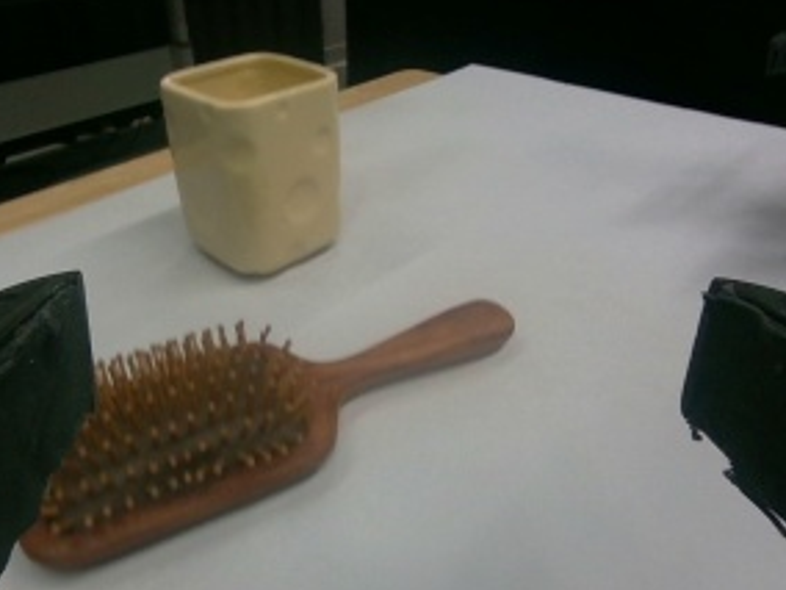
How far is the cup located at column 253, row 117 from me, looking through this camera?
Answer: around 31.1 cm
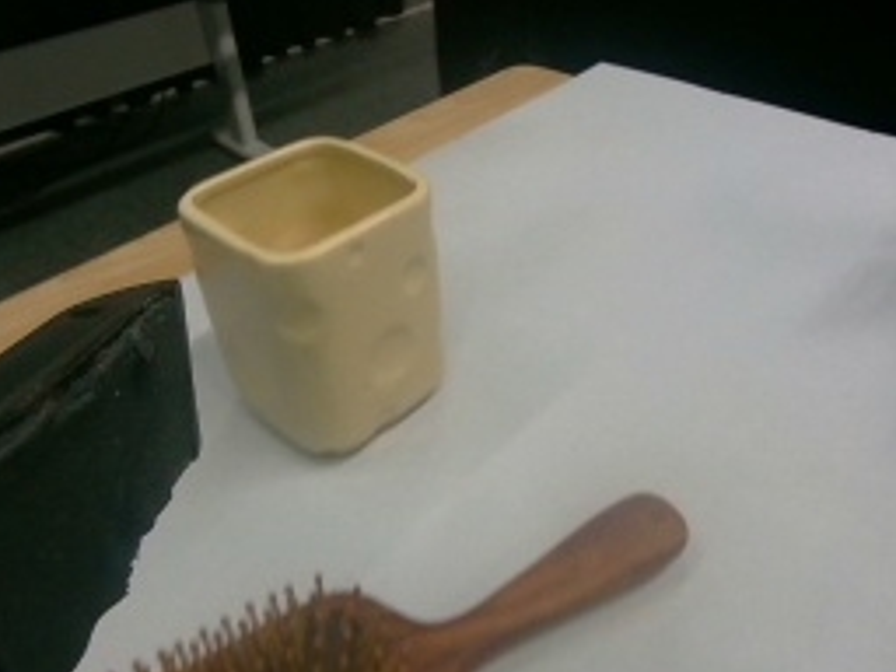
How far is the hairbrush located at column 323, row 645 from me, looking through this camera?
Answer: around 24.4 cm
